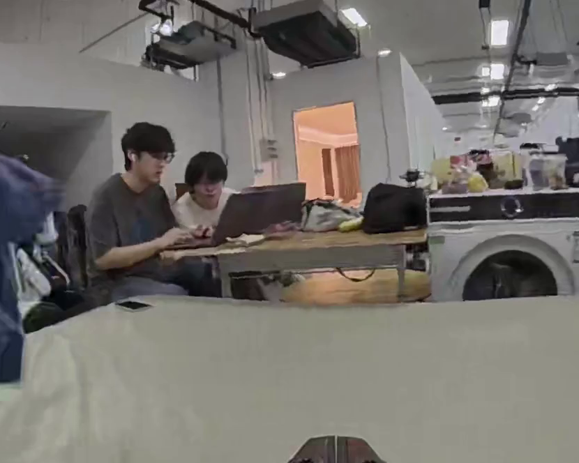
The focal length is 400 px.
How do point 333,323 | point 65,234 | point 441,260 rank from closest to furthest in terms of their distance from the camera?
point 333,323
point 441,260
point 65,234

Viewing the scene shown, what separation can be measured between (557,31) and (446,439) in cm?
892.3

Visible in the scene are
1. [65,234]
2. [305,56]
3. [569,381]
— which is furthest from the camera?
[305,56]

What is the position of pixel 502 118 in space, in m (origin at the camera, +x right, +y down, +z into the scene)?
(4.324, -2.442, 7.226)

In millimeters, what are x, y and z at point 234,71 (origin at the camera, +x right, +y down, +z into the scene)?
(-949, -2672, 6307)

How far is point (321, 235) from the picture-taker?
143.9cm

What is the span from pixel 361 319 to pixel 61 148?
18.766 feet

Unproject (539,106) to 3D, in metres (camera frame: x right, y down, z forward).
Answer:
(5.107, -2.746, 6.938)

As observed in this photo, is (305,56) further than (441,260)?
Yes

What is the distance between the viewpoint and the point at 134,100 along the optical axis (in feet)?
17.111

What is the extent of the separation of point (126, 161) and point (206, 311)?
0.914 m

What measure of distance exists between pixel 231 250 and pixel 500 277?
94.2cm

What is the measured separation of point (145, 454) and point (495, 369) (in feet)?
1.812

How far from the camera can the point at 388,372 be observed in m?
0.631

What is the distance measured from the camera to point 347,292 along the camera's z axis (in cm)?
174.1

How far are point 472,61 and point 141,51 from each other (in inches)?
246.57

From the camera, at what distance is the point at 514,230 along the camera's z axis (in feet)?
3.848

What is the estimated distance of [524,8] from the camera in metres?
4.809

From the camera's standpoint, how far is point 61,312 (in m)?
2.576

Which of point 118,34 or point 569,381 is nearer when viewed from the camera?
point 569,381

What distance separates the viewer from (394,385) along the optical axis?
0.578 meters

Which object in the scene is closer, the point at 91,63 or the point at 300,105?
the point at 91,63

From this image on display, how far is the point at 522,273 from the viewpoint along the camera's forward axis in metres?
1.210
